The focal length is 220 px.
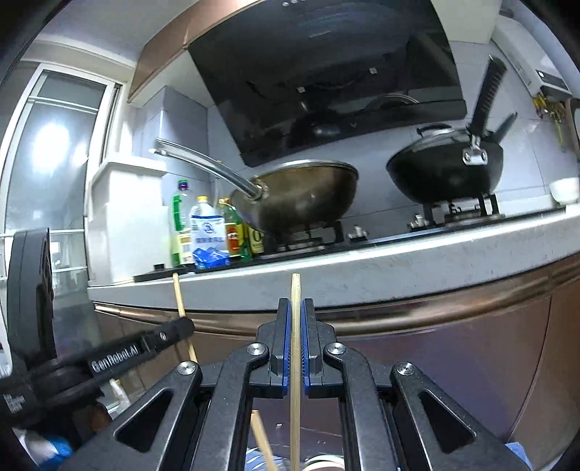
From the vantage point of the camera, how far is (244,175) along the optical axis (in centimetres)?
91.0

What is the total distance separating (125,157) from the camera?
0.465 meters

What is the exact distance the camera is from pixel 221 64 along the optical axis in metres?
0.514

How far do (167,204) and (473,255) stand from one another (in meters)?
0.809

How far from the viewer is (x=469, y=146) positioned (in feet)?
0.905

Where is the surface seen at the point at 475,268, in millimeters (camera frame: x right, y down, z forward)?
(163, 19, 153)

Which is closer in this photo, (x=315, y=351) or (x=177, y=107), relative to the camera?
(x=315, y=351)

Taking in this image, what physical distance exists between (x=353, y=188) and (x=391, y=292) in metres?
0.343

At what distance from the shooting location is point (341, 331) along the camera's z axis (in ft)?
0.696

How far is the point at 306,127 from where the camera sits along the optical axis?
71.0 cm

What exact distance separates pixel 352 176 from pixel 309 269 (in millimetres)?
324

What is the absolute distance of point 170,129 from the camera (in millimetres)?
735

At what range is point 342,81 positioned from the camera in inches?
22.15

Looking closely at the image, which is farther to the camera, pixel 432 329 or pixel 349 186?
pixel 349 186

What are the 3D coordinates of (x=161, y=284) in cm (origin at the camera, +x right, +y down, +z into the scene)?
(-21.2, 5.9, 30.6)

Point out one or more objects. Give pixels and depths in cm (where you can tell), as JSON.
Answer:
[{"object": "slanted black glass range hood", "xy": [326, 73]}, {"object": "steel wok", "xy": [304, 198], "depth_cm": 44.4}, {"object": "lidded black wok", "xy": [446, 170], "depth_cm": 33.9}, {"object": "pale stone desk", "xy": [398, 268], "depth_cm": 18.1}]

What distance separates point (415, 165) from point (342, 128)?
395mm

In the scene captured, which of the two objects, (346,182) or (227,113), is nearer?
(346,182)
